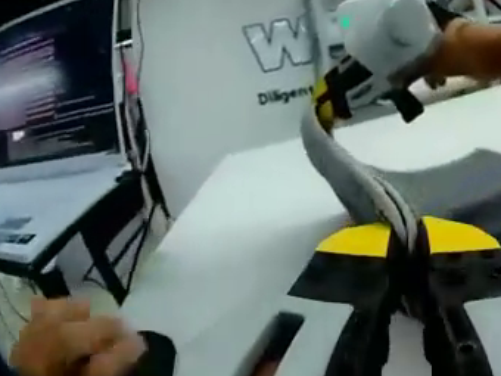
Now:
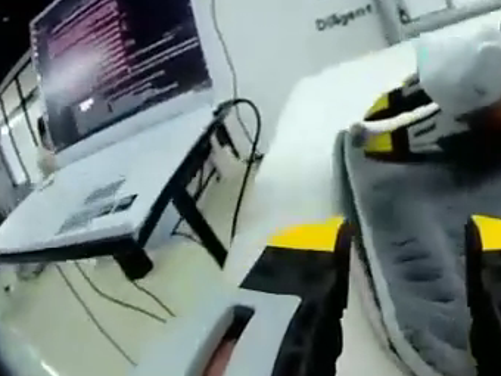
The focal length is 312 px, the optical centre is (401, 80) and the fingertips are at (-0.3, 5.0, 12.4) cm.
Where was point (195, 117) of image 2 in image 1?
[102, 176]
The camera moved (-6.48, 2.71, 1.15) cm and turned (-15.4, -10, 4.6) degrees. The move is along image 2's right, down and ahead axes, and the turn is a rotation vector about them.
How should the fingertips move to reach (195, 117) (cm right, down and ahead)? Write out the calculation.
Match in image 1: (102, 176)
Lens distortion: too large to triangulate
Depth by eye: about 28.2 cm
Right of the camera: about -22.2 cm
Down from the camera: about 3.9 cm
Offset = (right, down, depth) - fingertips = (-22.2, 3.9, 28.2) - (-0.3, 5.0, 12.4) = (-21.9, -1.1, 15.8) cm
Between the fingers? no
